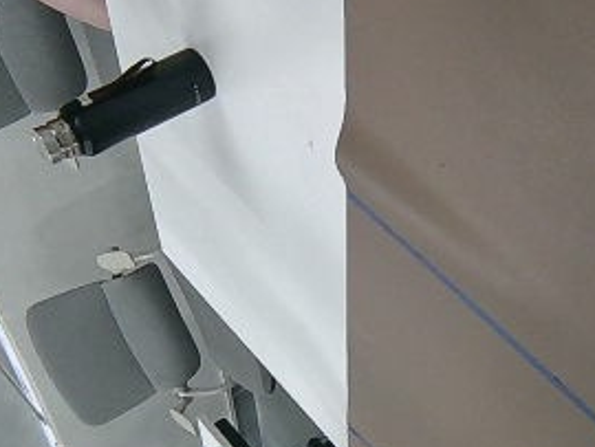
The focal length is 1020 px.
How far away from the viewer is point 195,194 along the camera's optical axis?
1590 mm

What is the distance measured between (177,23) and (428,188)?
63.9 cm

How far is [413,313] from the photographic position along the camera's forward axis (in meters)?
0.915

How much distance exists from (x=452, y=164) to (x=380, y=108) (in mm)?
81

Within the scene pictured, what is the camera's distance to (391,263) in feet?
2.966

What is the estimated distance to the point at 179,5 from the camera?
1303 mm

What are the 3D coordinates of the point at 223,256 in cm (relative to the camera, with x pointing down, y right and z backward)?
(5.3, -11.6, -162.7)

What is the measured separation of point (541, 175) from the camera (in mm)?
661

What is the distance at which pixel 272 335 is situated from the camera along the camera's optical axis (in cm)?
160.7

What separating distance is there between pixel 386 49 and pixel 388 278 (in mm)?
253

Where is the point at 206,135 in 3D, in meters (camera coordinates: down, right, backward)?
(-0.121, -0.125, -1.436)

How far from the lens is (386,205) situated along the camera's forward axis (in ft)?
2.823

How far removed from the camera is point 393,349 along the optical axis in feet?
3.248

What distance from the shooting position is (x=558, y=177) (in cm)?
64.5

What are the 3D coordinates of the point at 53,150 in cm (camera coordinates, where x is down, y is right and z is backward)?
(-8.7, -29.5, -127.8)
